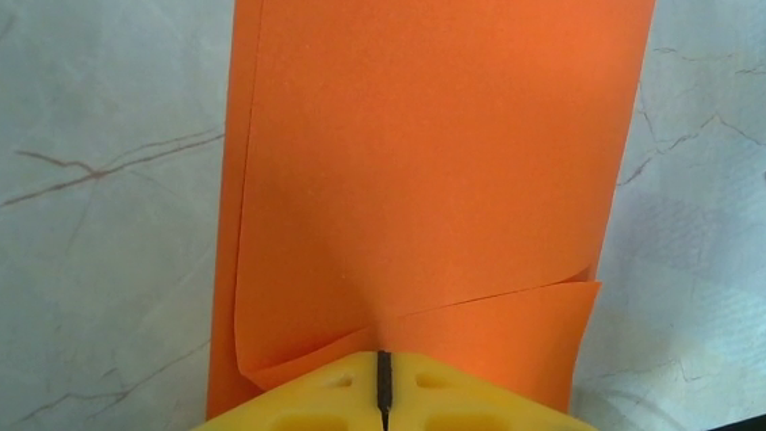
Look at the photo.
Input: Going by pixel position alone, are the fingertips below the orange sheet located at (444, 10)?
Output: Yes.
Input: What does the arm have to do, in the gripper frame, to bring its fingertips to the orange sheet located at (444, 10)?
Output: Right 0.010 meters, up 0.059 meters, forward 0.022 meters.
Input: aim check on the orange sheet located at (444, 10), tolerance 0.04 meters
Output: No.
